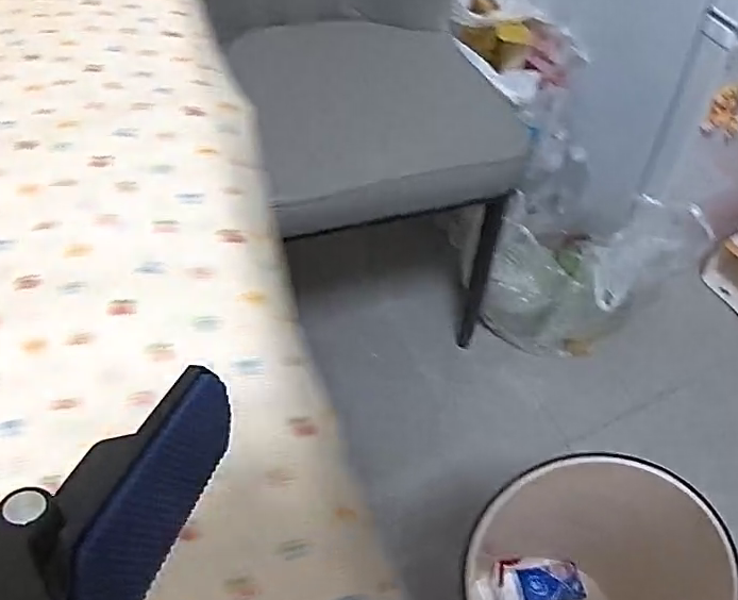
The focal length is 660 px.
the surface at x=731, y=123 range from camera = 94.3 cm
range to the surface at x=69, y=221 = 26.1 cm
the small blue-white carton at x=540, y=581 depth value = 69.4 cm
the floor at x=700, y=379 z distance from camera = 109.5 cm
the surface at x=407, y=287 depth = 120.3 cm
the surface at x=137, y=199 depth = 27.2 cm
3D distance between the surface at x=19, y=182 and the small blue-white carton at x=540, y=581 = 66.6 cm
